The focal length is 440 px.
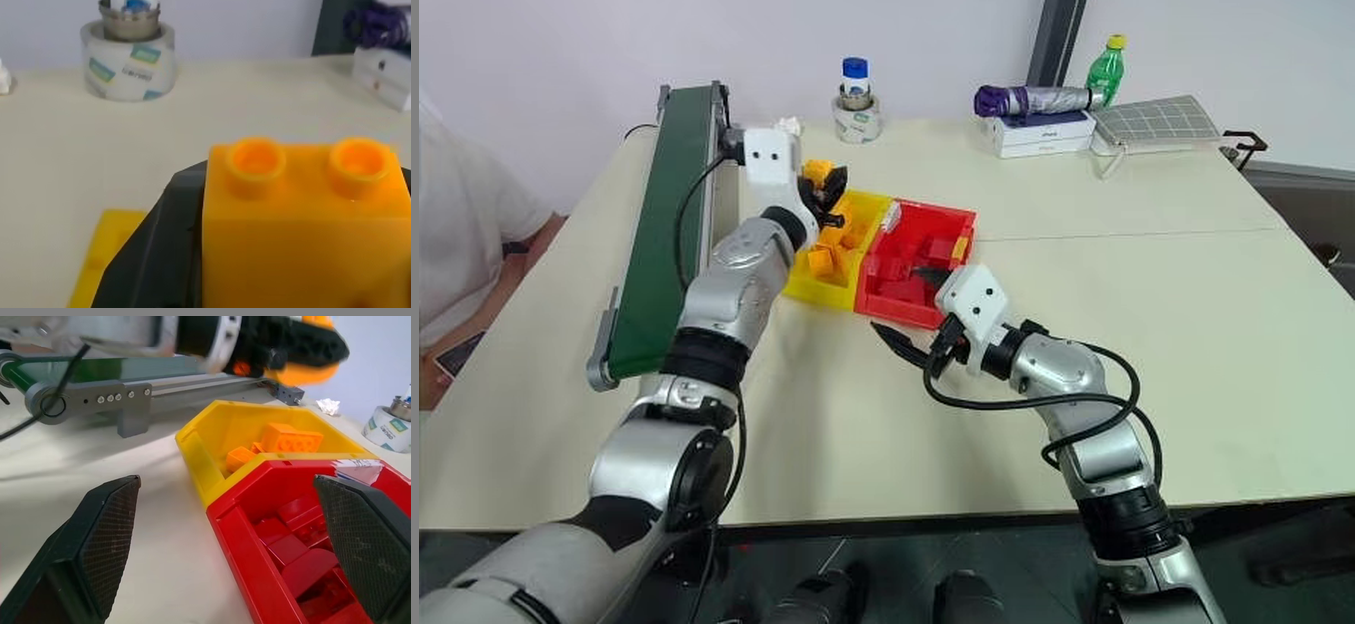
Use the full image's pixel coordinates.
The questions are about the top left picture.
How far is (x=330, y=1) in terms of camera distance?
2.857 feet

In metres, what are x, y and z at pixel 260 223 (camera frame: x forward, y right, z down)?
(0.066, 0.008, 0.010)

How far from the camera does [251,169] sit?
73 millimetres

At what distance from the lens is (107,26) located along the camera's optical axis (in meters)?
0.420

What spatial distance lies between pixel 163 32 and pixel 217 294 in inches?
15.80

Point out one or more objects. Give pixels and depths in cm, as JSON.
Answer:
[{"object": "yellow-orange block", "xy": [308, 258], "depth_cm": 6.5}]

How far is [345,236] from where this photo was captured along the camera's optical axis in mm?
64

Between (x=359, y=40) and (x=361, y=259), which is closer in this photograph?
(x=361, y=259)

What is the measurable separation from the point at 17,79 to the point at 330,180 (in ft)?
1.498

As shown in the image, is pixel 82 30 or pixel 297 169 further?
pixel 82 30

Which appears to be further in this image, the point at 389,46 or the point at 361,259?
the point at 389,46

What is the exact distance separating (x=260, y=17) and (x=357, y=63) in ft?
1.433

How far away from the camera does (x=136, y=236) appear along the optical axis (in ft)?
0.237

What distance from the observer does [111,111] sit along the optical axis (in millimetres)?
424

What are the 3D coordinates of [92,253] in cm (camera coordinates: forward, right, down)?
(17.2, -4.2, 3.8)

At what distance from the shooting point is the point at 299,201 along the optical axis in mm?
68

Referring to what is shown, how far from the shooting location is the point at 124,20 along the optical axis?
0.413 metres
